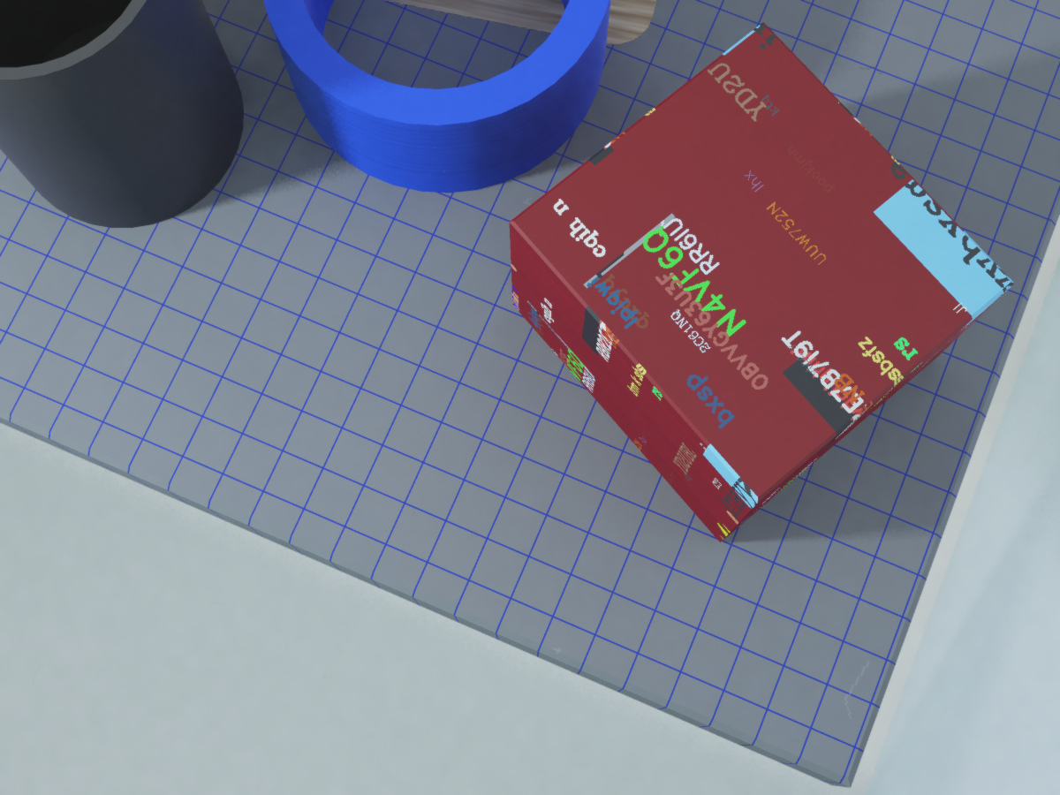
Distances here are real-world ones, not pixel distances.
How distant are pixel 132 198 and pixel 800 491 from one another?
0.675ft

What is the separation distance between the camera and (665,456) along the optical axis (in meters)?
0.386

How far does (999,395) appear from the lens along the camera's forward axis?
1.164 metres

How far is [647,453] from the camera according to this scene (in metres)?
0.403

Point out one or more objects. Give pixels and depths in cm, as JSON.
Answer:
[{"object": "box", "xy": [745, 278], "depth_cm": 34.9}]

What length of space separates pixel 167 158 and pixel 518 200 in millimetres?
102

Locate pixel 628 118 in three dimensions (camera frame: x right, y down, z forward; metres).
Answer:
(0.030, -0.084, 0.434)

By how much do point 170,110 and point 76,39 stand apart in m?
0.080

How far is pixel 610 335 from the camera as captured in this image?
346mm

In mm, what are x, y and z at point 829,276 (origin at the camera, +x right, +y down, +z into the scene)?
(73, -29, 349)

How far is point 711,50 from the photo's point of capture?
439mm

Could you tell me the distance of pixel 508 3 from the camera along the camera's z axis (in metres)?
0.443

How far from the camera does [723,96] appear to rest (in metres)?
0.360

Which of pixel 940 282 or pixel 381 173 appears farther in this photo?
pixel 381 173

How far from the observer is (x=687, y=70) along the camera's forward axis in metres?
0.438

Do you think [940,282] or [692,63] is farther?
[692,63]

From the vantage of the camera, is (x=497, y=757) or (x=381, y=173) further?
(x=497, y=757)

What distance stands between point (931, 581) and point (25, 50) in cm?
87.9
